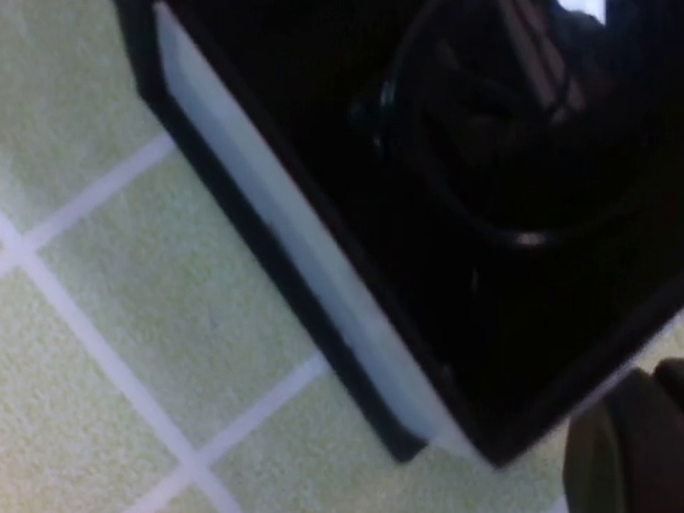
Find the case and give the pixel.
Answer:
(282, 221)

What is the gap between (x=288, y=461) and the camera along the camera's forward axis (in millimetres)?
127

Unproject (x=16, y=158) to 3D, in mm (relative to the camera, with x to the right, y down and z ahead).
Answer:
(-49, -15, 127)

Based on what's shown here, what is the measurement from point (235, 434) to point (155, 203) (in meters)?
0.037

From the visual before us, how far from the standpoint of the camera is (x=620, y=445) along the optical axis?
9.1cm

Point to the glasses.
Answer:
(537, 82)

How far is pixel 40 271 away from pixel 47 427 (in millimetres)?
23

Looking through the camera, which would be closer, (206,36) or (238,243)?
(206,36)

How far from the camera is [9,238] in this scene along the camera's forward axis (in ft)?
0.412

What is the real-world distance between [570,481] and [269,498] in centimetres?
4.3

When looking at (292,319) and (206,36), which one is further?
(292,319)

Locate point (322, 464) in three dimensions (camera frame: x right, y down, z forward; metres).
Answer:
(-0.003, 0.031, 0.128)

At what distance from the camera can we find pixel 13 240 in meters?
0.126

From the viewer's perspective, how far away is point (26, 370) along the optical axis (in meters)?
0.124

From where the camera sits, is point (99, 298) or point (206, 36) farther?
point (99, 298)

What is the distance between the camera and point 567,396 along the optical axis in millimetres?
85

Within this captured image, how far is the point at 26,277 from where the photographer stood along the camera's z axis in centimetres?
12.5

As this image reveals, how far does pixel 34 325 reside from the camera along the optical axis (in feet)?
0.409
